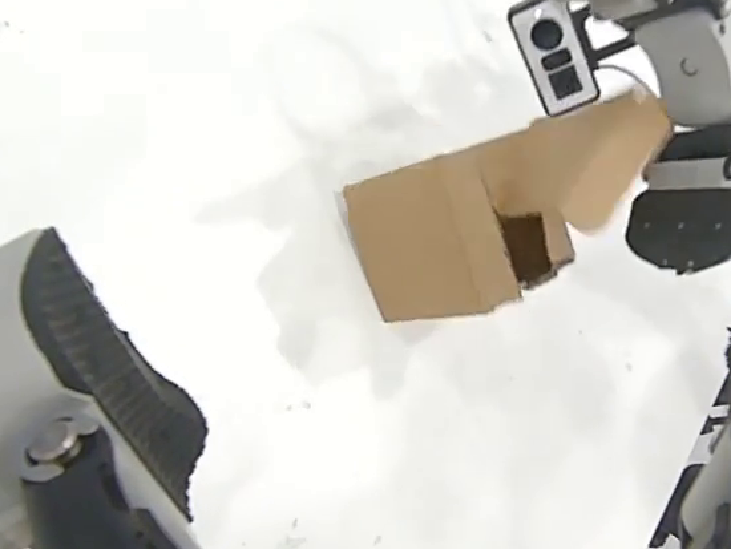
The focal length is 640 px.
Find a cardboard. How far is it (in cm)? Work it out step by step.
Location: (453, 234)
Edges: (496, 138), (545, 281)
Apparent span = √((545 − 496)² + (281 − 138)²) = 151 px
Real span ≈ 7.7 cm
Depth = focal length × real span ÷ apparent span = 640 × 7.7 ÷ 151 = 32.6 cm
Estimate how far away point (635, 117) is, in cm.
29.3
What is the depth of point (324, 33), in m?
0.396
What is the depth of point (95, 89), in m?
0.298
